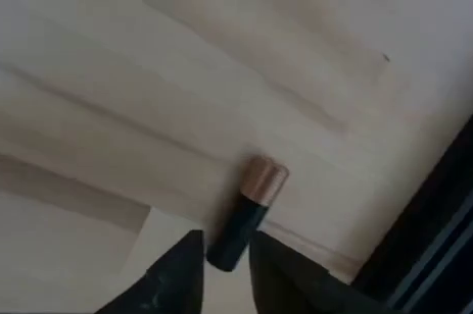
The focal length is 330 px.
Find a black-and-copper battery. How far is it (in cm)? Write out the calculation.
Location: (267, 173)
Opposite edges: (215, 266), (273, 161)
Span in the image = √((273 − 215)² + (266 − 161)²) = 120 px
Physical span ≈ 5.3 cm
Distance = focal length × physical span / span in the image = 330 × 5.3 / 120 = 14.6 cm
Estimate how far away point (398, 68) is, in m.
0.132
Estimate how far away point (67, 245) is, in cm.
13.1
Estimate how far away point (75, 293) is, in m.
0.140
